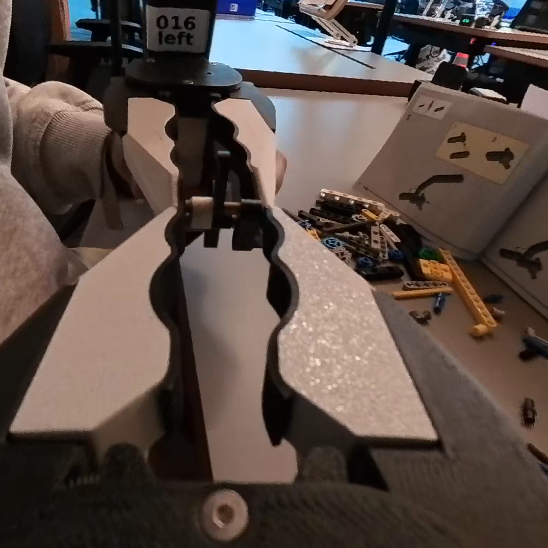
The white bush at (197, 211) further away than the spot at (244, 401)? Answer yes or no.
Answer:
no
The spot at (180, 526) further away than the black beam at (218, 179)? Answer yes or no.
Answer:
no
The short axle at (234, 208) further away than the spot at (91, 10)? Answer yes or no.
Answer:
no
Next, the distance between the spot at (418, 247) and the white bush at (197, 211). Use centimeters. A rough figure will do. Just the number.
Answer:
29
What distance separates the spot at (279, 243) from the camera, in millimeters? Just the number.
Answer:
111
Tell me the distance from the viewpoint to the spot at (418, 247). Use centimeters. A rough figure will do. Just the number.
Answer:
38
